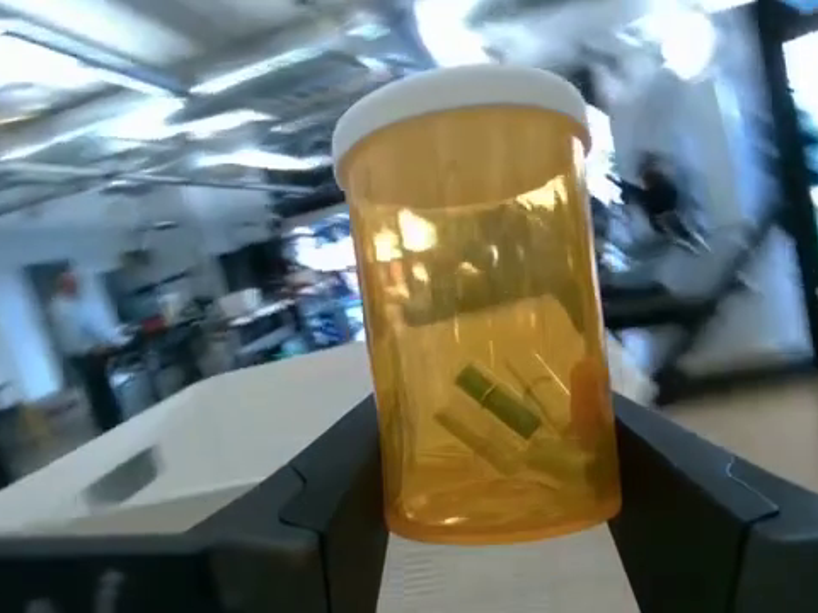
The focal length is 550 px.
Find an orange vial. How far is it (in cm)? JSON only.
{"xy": [483, 307], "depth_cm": 7.9}
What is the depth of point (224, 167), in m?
4.646
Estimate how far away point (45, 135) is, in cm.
392.0
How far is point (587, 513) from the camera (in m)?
0.078
